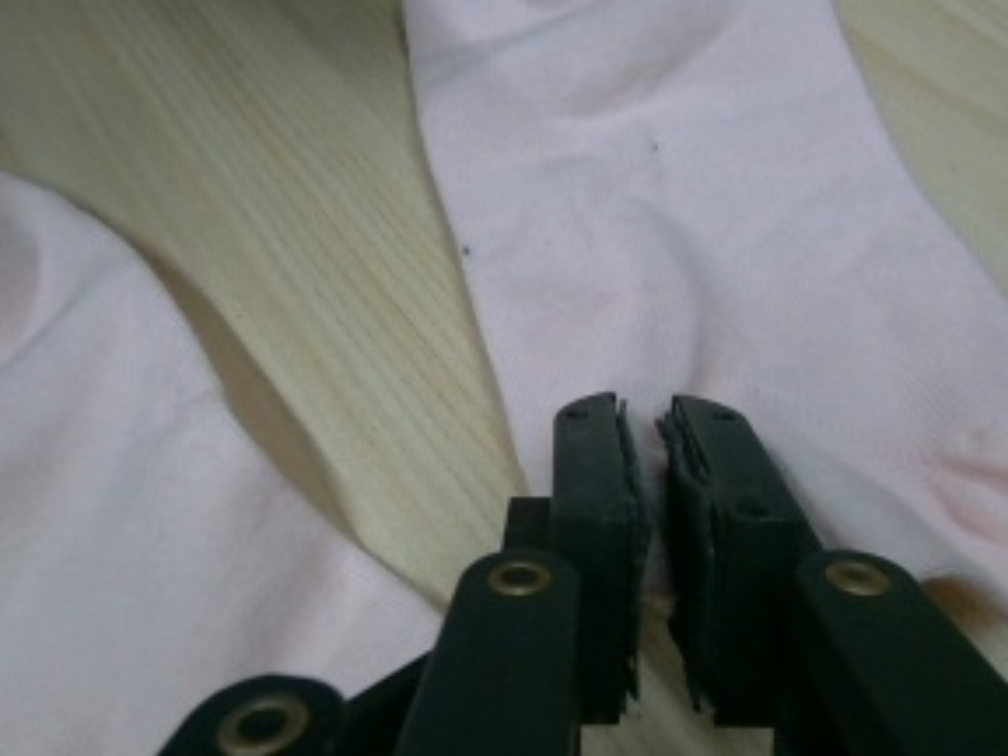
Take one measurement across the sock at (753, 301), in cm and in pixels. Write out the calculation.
Actual span: about 6.9 cm
Edges: (499, 379), (958, 239)
Span in the image = sqrt((958 - 499)^2 + (379 - 239)^2) = 480 px
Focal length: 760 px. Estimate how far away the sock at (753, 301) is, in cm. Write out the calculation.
Depth = focal length * actual span / span in the image = 760 * 6.9 / 480 = 10.9 cm
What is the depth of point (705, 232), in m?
0.117
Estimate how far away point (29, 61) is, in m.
0.166
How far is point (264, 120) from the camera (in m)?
0.154
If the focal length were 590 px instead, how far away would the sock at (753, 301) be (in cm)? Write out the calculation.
Depth = focal length * actual span / span in the image = 590 * 6.9 / 480 = 8.5 cm
